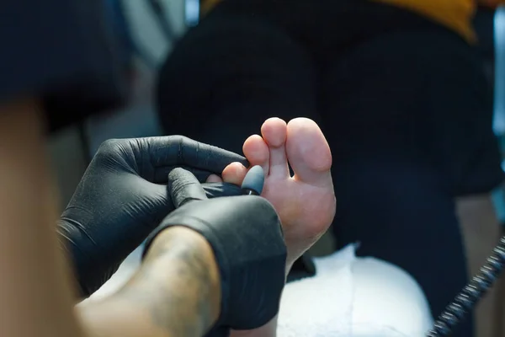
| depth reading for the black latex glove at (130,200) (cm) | 74.6 |
